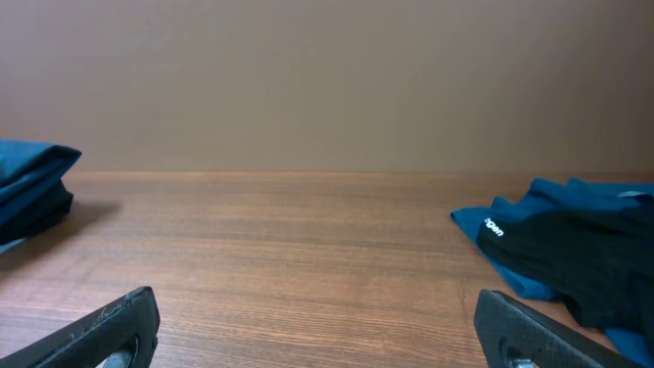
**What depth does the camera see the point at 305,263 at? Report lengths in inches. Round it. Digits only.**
16

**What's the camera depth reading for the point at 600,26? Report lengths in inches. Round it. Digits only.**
19

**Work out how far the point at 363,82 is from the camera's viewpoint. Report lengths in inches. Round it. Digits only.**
22

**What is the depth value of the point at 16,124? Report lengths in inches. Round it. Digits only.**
28

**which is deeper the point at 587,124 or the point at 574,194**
point at 587,124

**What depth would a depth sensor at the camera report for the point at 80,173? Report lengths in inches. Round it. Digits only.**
29

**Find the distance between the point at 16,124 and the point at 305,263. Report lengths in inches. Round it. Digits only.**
29

